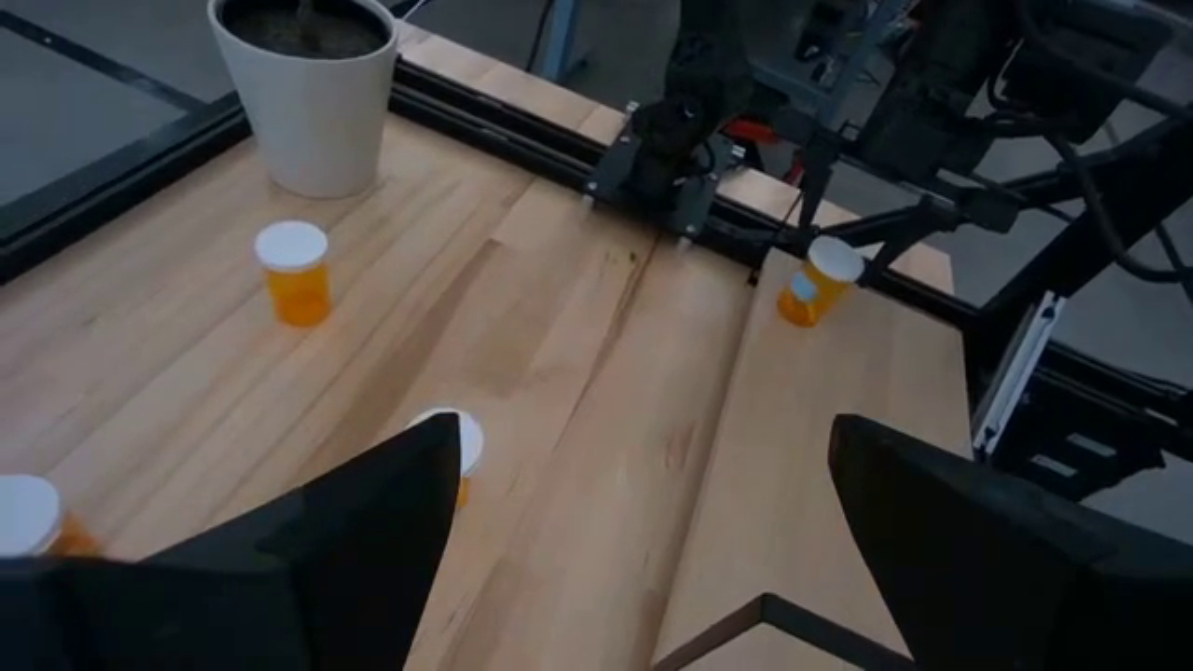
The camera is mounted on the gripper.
Q: On which side should I place a label so it sits over the white cap at (291, 241), left or right?
A: Left.
Q: If someone accidentally deleted half the image and the orange medicine bottle at (830, 271) vanished, which half went, right or left?
A: Right.
Q: Which border of the frame, right or left, lies nearest the orange medicine bottle at (830, 271)?
A: Right.
Q: To protect a centred gripper from the white cap at (291, 241), on which side should a bumper pad go, right or left?
A: Left.
